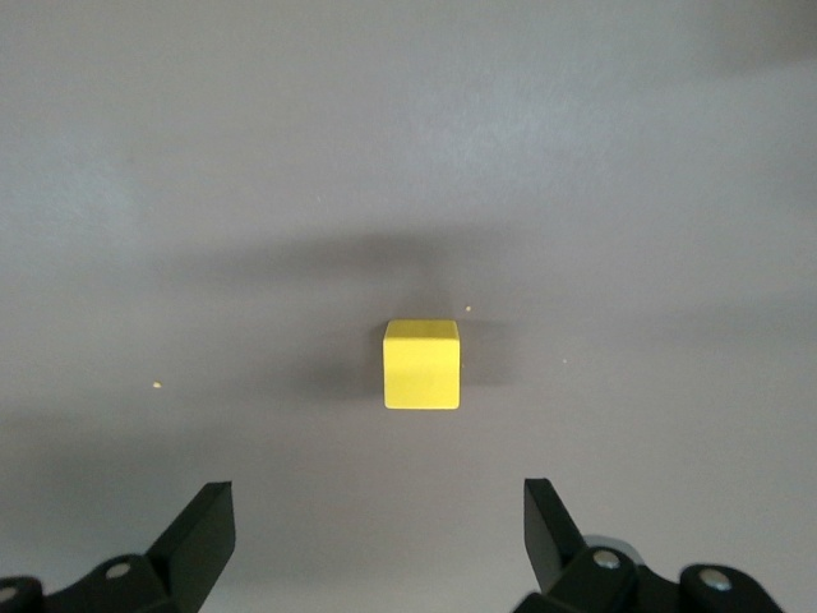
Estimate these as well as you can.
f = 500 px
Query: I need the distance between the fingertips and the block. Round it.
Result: 0.16 metres.
